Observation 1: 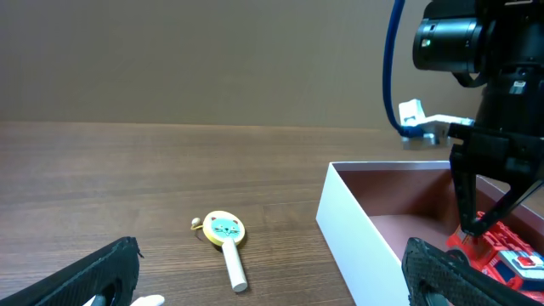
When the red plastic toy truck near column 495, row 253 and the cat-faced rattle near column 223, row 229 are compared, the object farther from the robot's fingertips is the red plastic toy truck.
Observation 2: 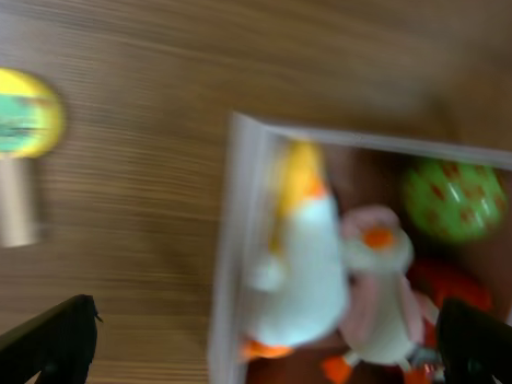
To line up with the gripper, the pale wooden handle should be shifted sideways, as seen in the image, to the right.
